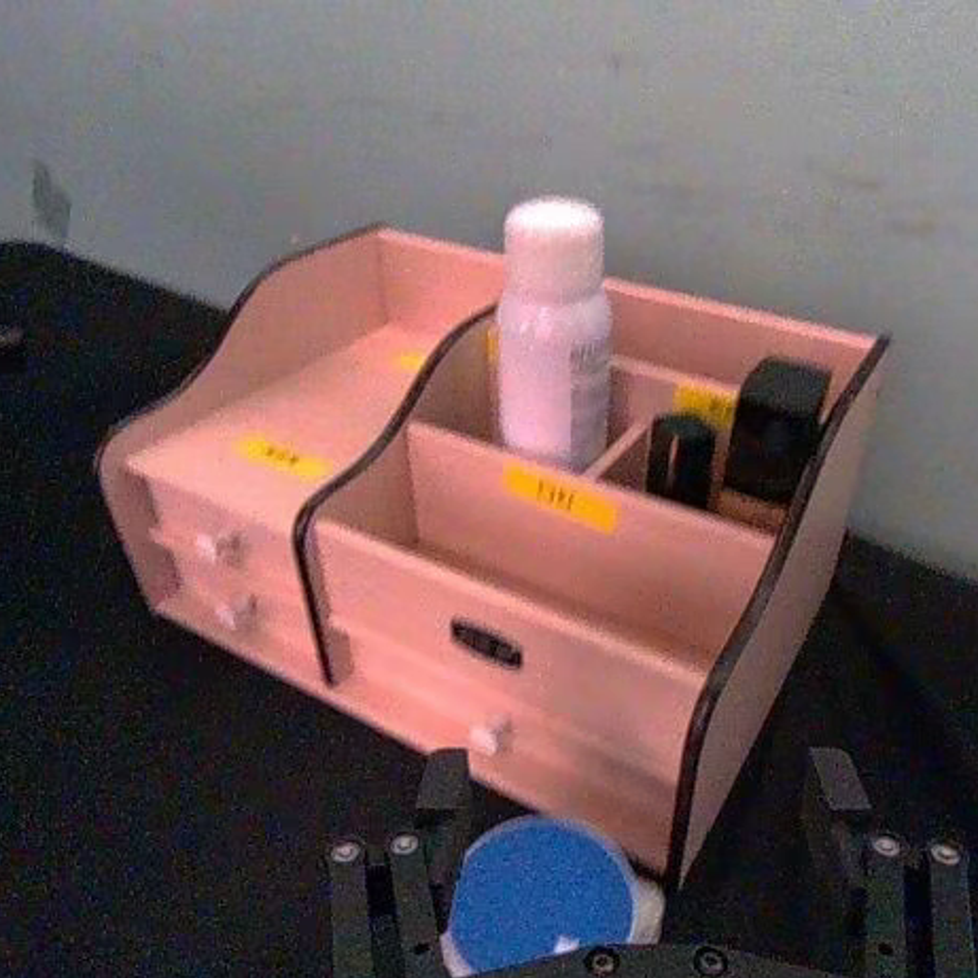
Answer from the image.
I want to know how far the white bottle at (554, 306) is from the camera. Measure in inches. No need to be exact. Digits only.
12

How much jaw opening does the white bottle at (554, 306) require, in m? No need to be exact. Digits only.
0.04

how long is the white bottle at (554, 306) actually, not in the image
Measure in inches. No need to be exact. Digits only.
4

